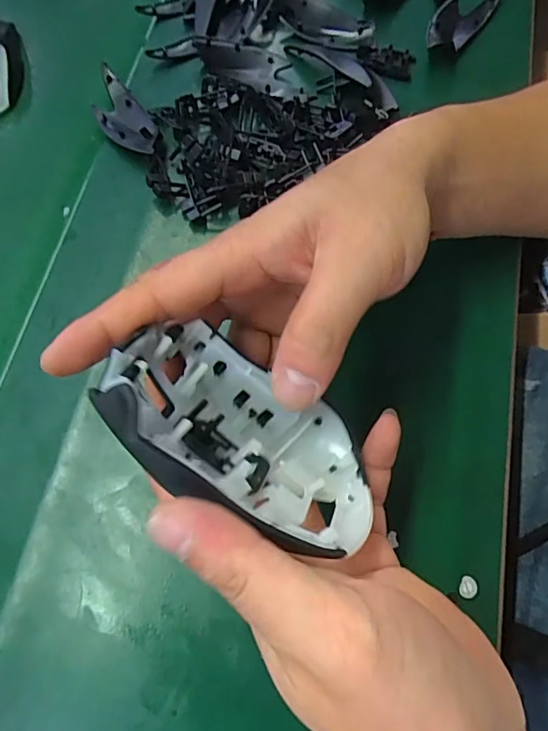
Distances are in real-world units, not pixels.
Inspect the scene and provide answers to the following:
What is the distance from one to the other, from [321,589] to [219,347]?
0.339 ft

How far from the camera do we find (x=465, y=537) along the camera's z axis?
28.3 cm

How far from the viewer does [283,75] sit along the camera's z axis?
386 millimetres

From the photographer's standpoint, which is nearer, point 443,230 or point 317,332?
point 317,332

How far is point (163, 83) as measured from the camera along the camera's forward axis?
1.273 feet

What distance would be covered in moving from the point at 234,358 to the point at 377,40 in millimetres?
315

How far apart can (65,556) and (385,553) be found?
167 millimetres

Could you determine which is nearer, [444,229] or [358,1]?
[444,229]

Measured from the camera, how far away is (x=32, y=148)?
1.328 ft

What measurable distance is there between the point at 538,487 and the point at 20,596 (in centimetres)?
34.8

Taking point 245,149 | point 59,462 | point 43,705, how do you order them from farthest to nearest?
point 245,149
point 59,462
point 43,705

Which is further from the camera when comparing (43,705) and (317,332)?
(43,705)

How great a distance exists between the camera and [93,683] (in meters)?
0.253

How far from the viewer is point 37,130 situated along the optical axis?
404 millimetres

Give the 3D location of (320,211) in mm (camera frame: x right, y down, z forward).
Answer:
(19, -61, 206)

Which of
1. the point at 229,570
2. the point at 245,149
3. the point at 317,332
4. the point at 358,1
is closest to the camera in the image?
the point at 229,570

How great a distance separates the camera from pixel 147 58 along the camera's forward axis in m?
0.381

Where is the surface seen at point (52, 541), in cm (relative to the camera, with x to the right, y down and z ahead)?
(-11.8, 9.4, 27.5)

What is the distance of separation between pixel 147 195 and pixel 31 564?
0.777ft

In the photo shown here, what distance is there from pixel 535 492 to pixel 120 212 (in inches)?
14.09

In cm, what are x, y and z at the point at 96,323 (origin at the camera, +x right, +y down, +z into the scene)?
(-6.7, -1.6, 19.7)

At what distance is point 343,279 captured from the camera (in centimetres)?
19.6

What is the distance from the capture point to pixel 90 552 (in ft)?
0.905
